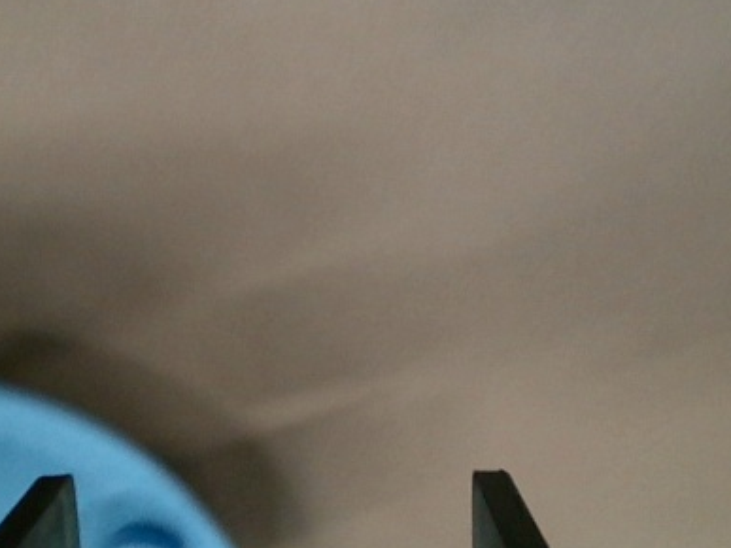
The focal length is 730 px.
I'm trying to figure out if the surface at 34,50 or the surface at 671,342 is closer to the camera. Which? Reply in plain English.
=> Out of the surface at 34,50 and the surface at 671,342, closest to the camera is the surface at 34,50.
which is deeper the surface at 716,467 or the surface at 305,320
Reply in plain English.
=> Between the surface at 716,467 and the surface at 305,320, the greater distance from the camera belongs to the surface at 716,467.
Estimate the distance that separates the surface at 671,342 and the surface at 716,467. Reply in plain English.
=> The surface at 671,342 and the surface at 716,467 sit about 47 mm from each other.
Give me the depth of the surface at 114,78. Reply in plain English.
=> From the viewpoint of this photo, the surface at 114,78 is 179 mm away.
